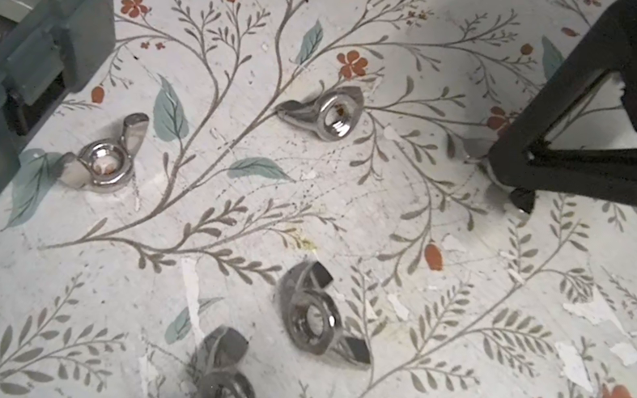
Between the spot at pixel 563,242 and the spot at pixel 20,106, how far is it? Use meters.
0.22
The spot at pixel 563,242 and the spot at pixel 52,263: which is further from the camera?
spot at pixel 563,242
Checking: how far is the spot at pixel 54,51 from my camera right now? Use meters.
0.18
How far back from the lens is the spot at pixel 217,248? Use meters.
0.20
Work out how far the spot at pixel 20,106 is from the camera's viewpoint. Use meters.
0.17
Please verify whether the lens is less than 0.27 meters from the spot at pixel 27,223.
yep
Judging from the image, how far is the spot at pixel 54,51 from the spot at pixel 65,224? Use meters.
0.06
